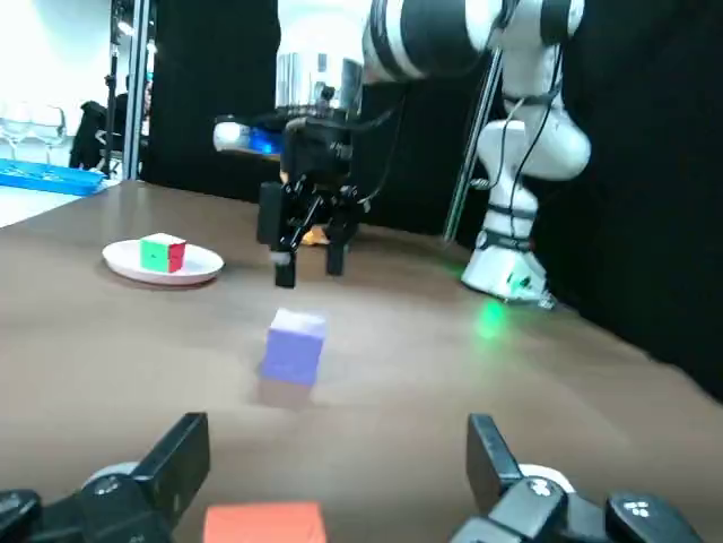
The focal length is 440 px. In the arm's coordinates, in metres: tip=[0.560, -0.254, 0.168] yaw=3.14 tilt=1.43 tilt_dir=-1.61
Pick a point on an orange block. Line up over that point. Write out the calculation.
Orange block: at (266, 526)
Spot straight below the gripper: below the picture
Offset right in the picture ≈ -0.023 m
Offset up in the picture ≈ 0.049 m
Picture right, in the arm's axes = (cos(yaw), sin(yaw)) = (cos(3.14), sin(3.14)) = (-1.000, 0.002)
Picture up, in the arm's axes = (-sin(yaw), cos(yaw)) = (-0.002, -1.000)
Move = offset right × picture right + offset up × picture up = -0.023 × (-1.000, 0.002) + 0.049 × (-0.002, -1.000) = (0.023, -0.049) m
Target = tip + move = (0.560, -0.254) + (0.023, -0.049) = (0.583, -0.303) m
Distance to move = √(0.023² + (-0.049)²) = 0.054 m
Lined up before the move (within 0.02 m)? 0.054 ≥ 0.02, so no
